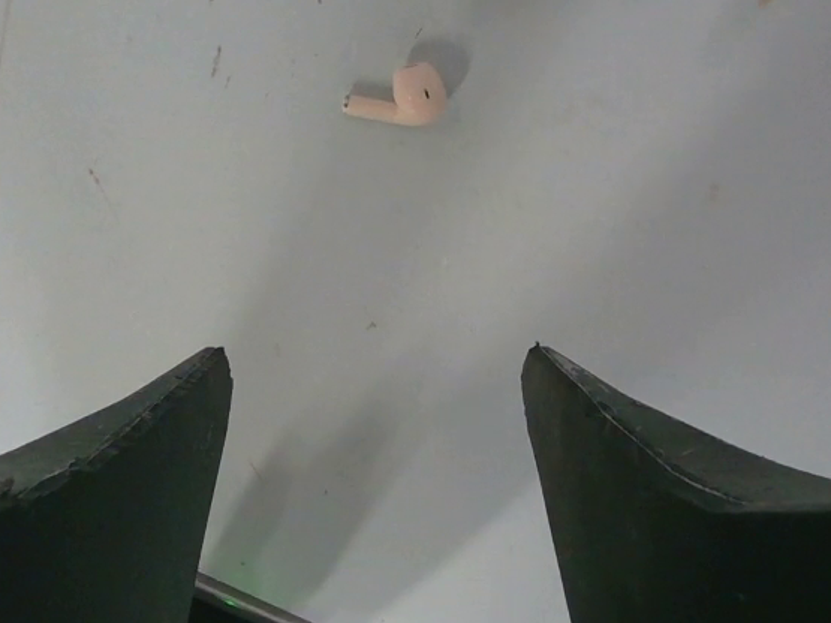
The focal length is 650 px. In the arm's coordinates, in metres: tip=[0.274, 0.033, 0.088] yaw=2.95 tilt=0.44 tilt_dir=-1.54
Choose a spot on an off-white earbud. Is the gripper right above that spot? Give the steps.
Off-white earbud: at (418, 90)
Where the gripper would land: (401, 230)
Gap right in the image ≈ 0.004 m
Gap up in the image ≈ 0.048 m
Image right, in the arm's axes = (cos(yaw), sin(yaw)) = (cos(2.95), sin(2.95)) = (-0.982, 0.190)
Image up, in the arm's axes = (-sin(yaw), cos(yaw)) = (-0.190, -0.982)
Move = gap right * image right + gap up * image up = 0.004 * (-0.982, 0.190) + 0.048 * (-0.190, -0.982) = (-0.013, -0.046) m
New position = tip + move = (0.274, 0.033) + (-0.013, -0.046) = (0.261, -0.013) m
Length of the move = sqrt((-0.013)^2 + (-0.046)^2) = 0.048 m
Lined up (within 0.02 m)? 0.048 >= 0.02, so no
